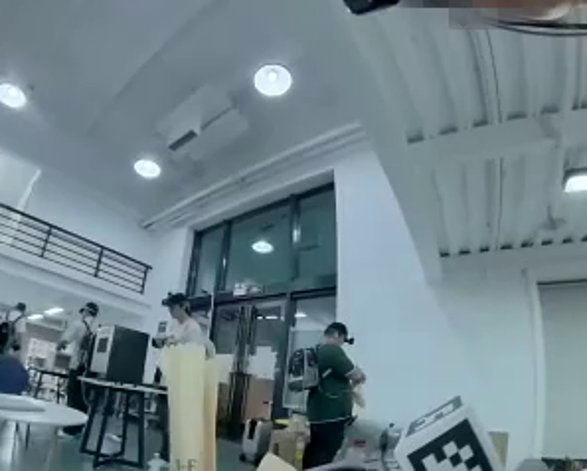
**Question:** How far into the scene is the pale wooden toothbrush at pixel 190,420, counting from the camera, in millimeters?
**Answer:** Maybe 88 millimeters.

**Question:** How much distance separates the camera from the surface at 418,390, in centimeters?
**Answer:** Roughly 288.9 centimeters.

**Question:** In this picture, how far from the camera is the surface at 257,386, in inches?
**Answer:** The depth is 151.5 inches.

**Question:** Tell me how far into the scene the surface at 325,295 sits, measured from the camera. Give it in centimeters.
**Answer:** About 418.9 centimeters.

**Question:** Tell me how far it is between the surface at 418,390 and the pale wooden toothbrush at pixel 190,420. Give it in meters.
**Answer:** Estimated: 3.429 meters.

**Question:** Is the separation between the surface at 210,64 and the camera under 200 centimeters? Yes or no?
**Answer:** No.

